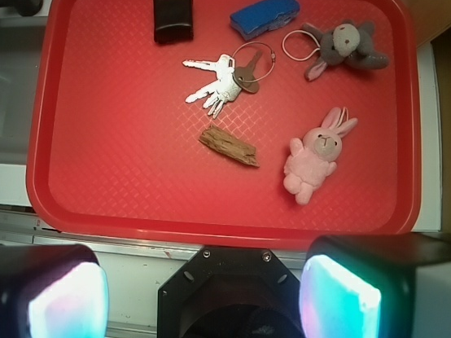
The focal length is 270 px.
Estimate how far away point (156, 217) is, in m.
0.277
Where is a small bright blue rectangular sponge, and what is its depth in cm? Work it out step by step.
Position in the image: (264, 13)
Opposite edges: (233, 29), (298, 3)
Apparent span = √((298 − 233)² + (29 − 3)²) = 70 px
Actual span ≈ 7.4 cm
Distance from the camera = focal length × actual span / apparent span = 270 × 7.4 / 70 = 28.5 cm
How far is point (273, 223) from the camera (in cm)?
27.2
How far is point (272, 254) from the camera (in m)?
0.258
